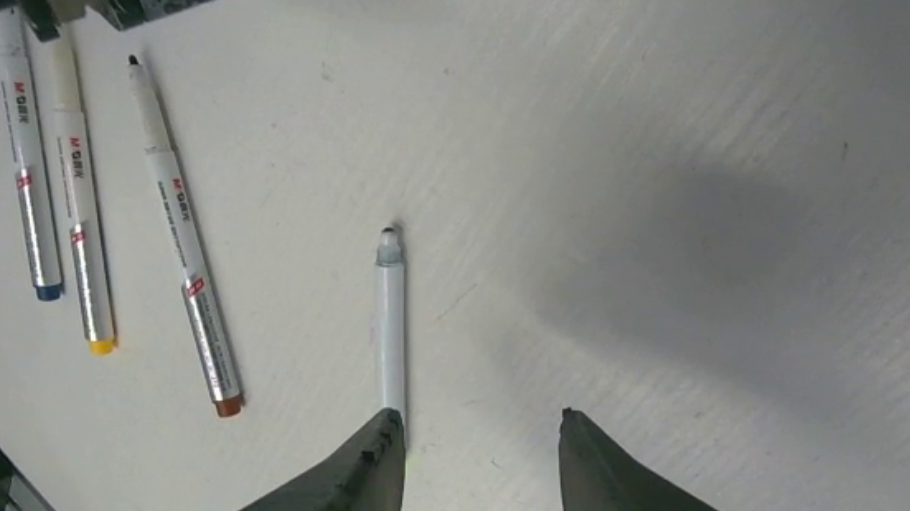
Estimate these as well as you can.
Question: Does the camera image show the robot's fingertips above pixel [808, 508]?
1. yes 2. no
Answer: 1

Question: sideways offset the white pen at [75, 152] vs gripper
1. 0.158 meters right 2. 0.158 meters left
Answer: 2

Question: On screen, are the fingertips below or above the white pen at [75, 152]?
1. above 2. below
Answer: 2

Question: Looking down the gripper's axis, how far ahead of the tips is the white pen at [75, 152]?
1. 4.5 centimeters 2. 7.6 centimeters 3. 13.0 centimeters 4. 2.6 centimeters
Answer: 3

